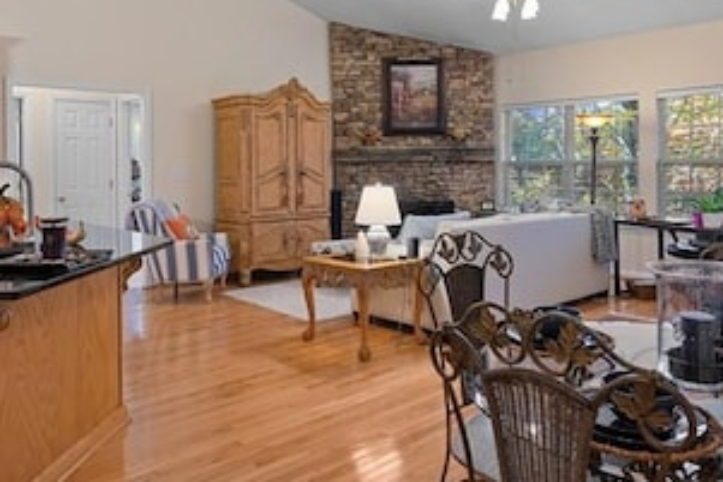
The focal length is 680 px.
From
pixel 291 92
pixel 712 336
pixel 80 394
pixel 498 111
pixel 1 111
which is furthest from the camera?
pixel 498 111

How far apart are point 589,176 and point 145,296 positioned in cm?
508

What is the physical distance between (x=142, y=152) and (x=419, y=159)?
337cm

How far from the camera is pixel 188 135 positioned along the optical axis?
7.22 metres

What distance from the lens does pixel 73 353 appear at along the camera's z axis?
3.01 meters

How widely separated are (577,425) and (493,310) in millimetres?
478

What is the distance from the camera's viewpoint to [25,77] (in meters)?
6.06

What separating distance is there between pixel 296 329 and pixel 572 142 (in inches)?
180

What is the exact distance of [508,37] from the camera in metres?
8.01

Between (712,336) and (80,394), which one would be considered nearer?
(712,336)

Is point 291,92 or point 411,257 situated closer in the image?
point 411,257

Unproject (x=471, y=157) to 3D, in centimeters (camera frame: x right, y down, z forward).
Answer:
(146, -114, 878)

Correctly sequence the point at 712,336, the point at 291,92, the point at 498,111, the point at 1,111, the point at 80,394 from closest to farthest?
the point at 712,336, the point at 80,394, the point at 1,111, the point at 291,92, the point at 498,111

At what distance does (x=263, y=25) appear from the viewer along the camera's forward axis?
7633 millimetres

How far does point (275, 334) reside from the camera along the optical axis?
5.10 metres

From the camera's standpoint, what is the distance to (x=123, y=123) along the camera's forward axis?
7.09 m

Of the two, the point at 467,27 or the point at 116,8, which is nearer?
the point at 116,8

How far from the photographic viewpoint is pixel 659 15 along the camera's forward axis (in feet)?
21.6

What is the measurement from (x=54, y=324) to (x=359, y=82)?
6.07 meters

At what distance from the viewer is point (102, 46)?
6501 mm

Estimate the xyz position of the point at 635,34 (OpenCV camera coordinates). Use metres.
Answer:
(2.99, -2.27, 7.09)

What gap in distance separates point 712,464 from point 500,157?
25.2 feet

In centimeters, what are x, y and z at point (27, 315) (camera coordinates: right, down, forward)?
(-127, 27, 269)
